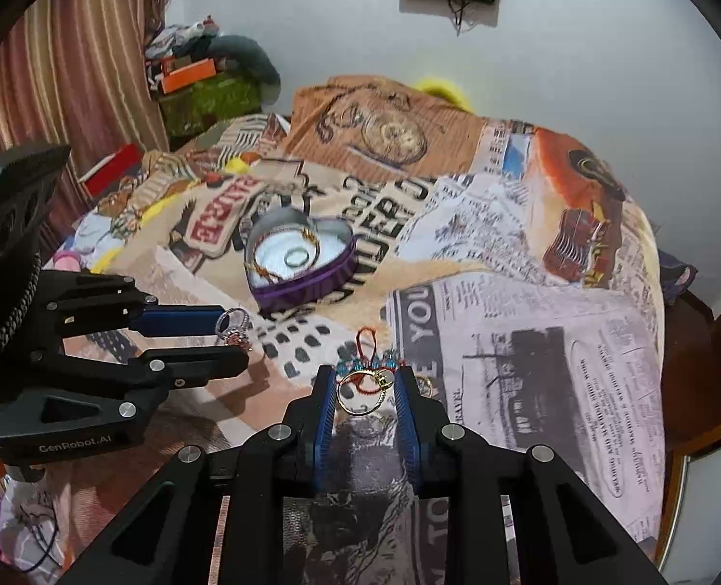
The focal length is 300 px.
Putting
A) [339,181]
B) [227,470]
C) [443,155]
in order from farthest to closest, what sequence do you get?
[443,155], [339,181], [227,470]

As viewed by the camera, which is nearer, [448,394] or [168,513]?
[168,513]

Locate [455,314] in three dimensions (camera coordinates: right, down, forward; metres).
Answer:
(0.065, 0.015, 0.196)

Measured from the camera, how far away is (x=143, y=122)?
3.805ft

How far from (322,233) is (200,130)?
1.48m

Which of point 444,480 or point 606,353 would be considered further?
point 606,353

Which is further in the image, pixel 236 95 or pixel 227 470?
pixel 236 95

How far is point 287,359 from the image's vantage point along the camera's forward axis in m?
0.17

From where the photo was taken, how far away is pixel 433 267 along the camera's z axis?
24.1cm

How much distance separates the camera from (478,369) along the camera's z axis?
0.18m

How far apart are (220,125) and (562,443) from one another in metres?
1.31

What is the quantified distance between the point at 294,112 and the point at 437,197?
0.40 metres

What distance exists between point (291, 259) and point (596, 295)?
12.13 inches

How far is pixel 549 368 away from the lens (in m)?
0.18

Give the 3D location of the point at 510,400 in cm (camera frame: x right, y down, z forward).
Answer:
(9.9, 7.0, 16.8)

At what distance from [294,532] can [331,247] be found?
217mm

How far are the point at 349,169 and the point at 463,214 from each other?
244mm

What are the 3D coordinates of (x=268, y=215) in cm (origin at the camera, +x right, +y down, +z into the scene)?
(-8.9, -7.6, 27.4)

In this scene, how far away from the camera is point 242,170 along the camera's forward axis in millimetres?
513

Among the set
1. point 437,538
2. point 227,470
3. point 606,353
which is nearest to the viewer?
point 227,470

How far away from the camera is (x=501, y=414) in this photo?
16.3 centimetres

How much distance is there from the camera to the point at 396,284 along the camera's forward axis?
23.3cm

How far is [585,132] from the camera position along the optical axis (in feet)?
2.81
